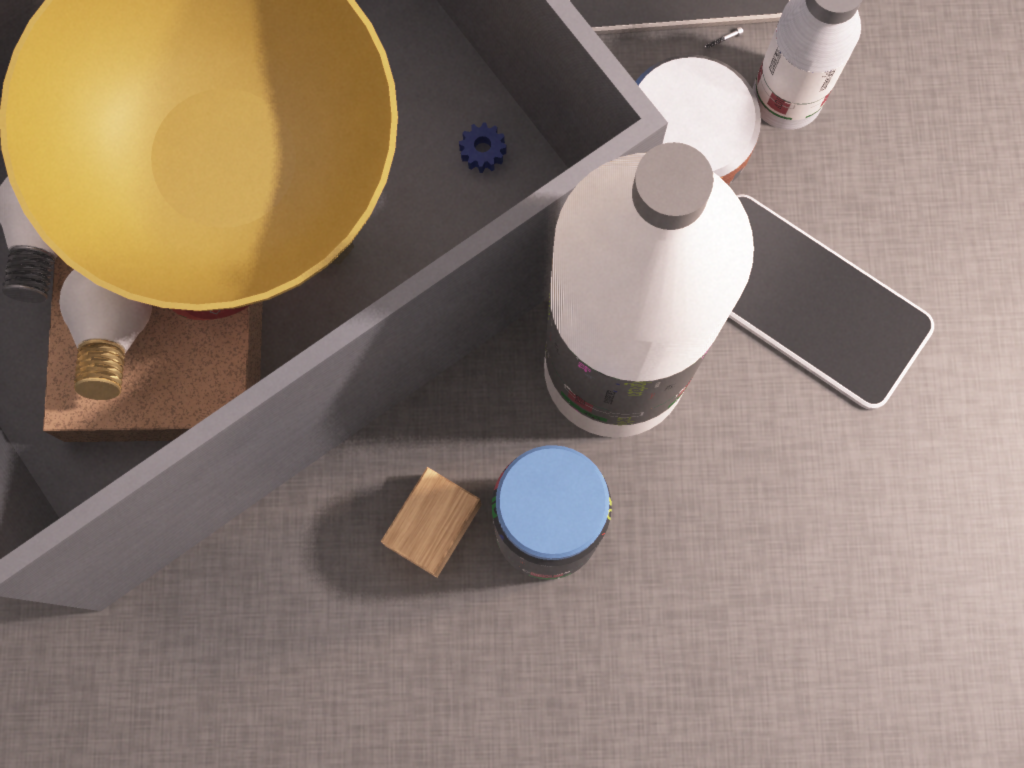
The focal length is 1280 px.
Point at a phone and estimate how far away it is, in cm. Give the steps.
Pixel: (827, 311)
Edge pixels: (778, 349), (839, 255)
Size in pixels = sqrt((839 - 778)^2 + (349 - 255)^2) = 112 px
Real size ≈ 7.2 cm
Depth = focal length * real size / size in pixels = 1280 * 7.2 / 112 = 82.3 cm
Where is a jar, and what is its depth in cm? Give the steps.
Pixel: (550, 511)
Edge pixels: (493, 518), (611, 505)
Size in pixels = sqrt((611 - 493)^2 + (518 - 505)^2) = 119 px
Real size ≈ 6.0 cm
Depth = focal length * real size / size in pixels = 1280 * 6.0 / 119 = 64.5 cm
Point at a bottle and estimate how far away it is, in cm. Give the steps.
Pixel: (641, 286)
Edge pixels: (554, 239), (717, 334)
Size in pixels = sqrt((717 - 554)^2 + (334 - 239)^2) = 189 px
Real size ≈ 8.5 cm
Depth = focal length * real size / size in pixels = 1280 * 8.5 / 189 = 57.6 cm
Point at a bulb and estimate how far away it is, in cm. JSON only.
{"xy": [100, 334], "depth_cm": 71.0}
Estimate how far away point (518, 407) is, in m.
0.789
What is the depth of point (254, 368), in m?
0.773
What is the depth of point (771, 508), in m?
0.775
